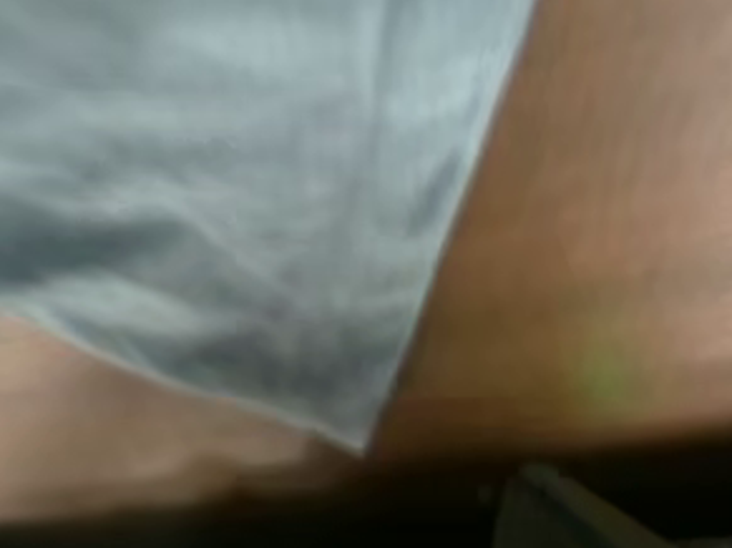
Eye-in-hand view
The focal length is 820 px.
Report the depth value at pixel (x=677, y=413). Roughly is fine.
Around 223 mm.
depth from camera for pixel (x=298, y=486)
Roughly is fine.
Around 260 mm.
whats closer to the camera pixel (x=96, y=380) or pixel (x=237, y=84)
Pixel (x=237, y=84).
